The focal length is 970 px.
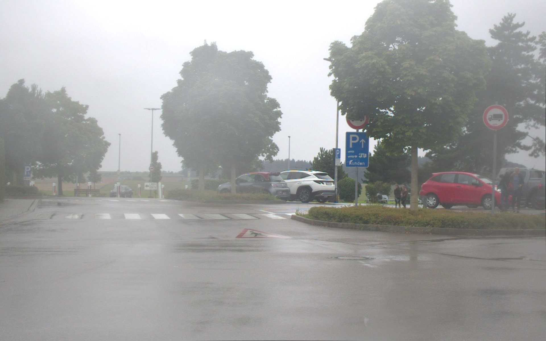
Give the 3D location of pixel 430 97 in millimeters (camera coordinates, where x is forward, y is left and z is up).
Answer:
(22817, -3742, 1624)

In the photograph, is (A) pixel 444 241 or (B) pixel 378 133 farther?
(B) pixel 378 133

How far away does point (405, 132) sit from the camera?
23413 mm

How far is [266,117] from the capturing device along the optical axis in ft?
144

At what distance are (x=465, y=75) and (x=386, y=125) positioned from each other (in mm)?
2914

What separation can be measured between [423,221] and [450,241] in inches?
32.1

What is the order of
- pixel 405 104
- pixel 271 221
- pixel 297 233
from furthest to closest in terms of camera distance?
1. pixel 271 221
2. pixel 405 104
3. pixel 297 233

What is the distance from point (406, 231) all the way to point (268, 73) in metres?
23.1

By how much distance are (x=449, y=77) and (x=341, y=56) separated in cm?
296

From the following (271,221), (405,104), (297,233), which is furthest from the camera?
(271,221)

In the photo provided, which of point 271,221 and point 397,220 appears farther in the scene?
point 271,221

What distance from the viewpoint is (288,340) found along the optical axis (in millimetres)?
8272

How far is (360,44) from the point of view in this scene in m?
24.2

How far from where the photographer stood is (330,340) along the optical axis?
822 centimetres

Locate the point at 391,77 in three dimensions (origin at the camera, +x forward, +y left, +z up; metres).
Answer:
(22.90, -2.82, 2.09)

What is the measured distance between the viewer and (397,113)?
24.4 m

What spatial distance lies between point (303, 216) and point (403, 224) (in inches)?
167

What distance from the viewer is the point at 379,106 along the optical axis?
24.6 meters

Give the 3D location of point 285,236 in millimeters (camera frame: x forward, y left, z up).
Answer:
(21149, -299, -1497)

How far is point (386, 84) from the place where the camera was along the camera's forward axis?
2295 centimetres

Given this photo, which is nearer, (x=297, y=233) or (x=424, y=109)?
(x=297, y=233)

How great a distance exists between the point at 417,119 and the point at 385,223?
104 inches

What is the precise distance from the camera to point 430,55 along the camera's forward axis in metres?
23.3
